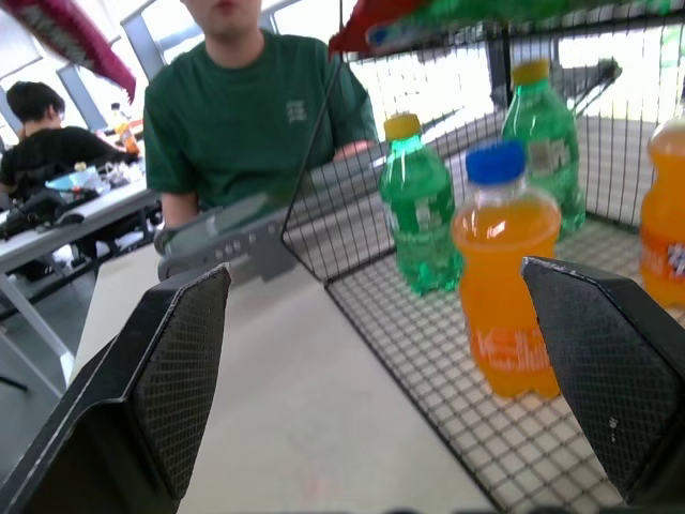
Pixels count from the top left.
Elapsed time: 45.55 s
Which lies at the greater depth: the spot at (245, 323) or the person seen at (252, 119)?
=> The person seen at (252, 119)
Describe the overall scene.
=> A gripper's two black jaws are open in front of a pale table with a black wire rack holding green and orange drink bottles. A person in a green T-shirt is on the far side of the table, and another person in black sits at a desk in the background. Colourful packets are partly visible along the top of the view, and the room is bright with large windows.
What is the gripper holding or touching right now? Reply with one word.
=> Nothing
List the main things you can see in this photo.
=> Bottles, wire basket, snack bags, tables, people, gripper jaws
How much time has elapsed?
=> The elapsed time is 45.55 s.
How much further away from here is the spot at (336, 138) than the spot at (660, 335)?
=> Approximately 101.2 centimeters
the spot at (215, 62) further from lens than the spot at (393, 176)
True or false?
=> True
